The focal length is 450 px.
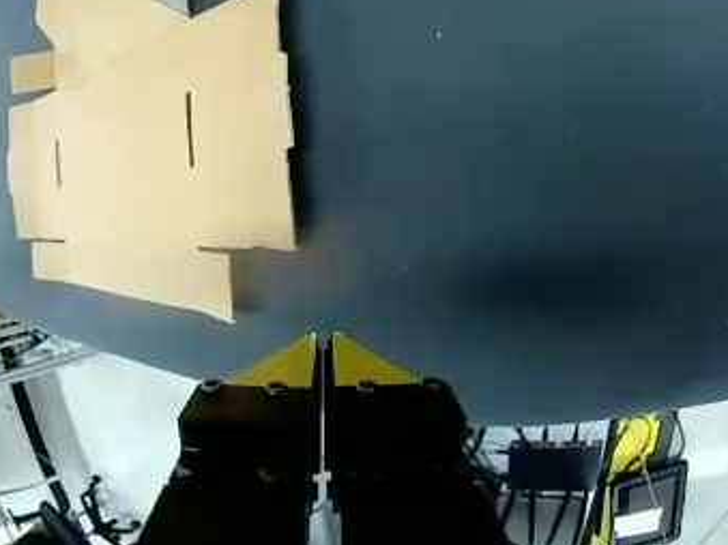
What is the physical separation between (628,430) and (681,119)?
92.3 cm

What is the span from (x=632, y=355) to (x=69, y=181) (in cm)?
40.9

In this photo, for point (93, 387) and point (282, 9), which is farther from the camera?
point (93, 387)

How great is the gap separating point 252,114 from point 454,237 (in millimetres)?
115

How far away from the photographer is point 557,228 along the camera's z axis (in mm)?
165

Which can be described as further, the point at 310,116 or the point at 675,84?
the point at 310,116

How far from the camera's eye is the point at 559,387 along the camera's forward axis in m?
0.179

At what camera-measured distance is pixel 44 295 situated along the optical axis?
15.66 inches

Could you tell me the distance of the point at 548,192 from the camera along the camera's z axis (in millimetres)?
163

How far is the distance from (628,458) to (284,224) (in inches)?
39.13

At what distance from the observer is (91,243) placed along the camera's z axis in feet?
1.046

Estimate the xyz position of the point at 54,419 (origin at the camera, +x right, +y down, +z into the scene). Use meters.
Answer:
(-2.035, 1.127, 2.462)

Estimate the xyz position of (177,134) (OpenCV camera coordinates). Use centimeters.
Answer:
(-11.2, -8.0, 24.6)

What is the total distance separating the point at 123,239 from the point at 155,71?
122 mm

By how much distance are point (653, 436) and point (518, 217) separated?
956 mm

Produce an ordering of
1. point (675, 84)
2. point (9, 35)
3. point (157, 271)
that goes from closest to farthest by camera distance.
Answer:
point (675, 84) < point (157, 271) < point (9, 35)

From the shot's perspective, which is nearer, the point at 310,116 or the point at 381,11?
the point at 381,11

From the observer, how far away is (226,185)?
0.233 m

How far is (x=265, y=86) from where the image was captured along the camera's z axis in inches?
7.78

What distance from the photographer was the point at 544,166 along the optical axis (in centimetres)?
16.1

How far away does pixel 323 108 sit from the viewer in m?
0.198

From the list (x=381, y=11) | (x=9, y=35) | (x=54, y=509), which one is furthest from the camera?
(x=54, y=509)

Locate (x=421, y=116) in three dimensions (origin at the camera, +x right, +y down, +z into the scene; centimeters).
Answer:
(2.5, -6.4, 17.9)
